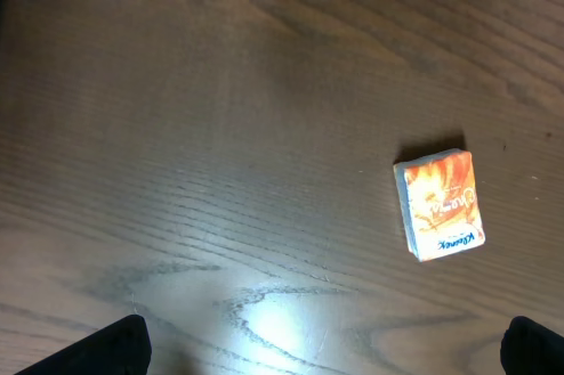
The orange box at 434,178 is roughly 54mm across.
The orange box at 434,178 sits 261mm from the camera.
